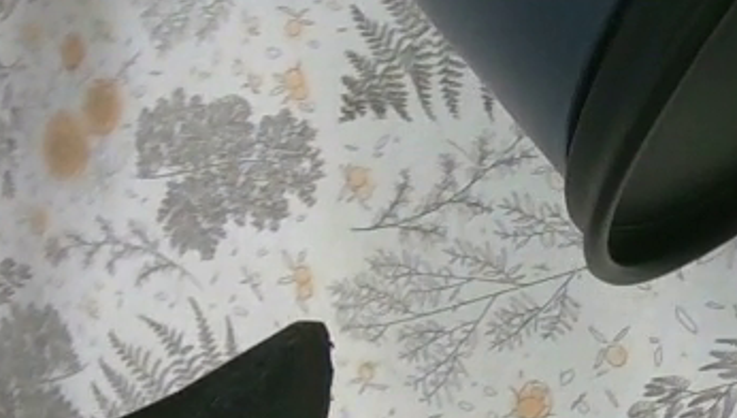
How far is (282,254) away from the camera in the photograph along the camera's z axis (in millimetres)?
481

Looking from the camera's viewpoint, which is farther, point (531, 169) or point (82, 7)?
point (82, 7)

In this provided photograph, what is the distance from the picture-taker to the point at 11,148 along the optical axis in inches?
23.92

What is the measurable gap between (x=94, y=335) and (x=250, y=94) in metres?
0.188

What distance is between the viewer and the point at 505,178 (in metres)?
0.396

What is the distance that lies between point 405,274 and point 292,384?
0.300m

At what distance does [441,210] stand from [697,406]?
0.142 metres

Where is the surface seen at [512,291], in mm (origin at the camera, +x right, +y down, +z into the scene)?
(64, 36, 400)

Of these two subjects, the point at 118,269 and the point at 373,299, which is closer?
the point at 373,299

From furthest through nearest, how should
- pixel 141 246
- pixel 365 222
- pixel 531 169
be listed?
pixel 141 246
pixel 365 222
pixel 531 169

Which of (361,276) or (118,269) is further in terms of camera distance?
(118,269)

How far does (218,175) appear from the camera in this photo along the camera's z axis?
0.503m

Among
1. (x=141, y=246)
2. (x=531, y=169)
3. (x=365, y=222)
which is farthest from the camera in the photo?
(x=141, y=246)

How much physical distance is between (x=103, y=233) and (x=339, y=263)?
17.2cm

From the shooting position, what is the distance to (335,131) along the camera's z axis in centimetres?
45.2

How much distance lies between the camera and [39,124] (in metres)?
0.590

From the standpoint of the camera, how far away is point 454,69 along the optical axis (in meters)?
0.409

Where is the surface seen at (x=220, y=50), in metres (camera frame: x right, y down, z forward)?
(-0.072, -0.081, 0.495)

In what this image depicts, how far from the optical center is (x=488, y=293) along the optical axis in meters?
0.407

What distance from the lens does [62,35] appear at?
0.569 metres

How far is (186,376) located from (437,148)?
210 millimetres

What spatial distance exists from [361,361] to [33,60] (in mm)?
281

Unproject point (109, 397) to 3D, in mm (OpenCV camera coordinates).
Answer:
(-147, 111, 574)
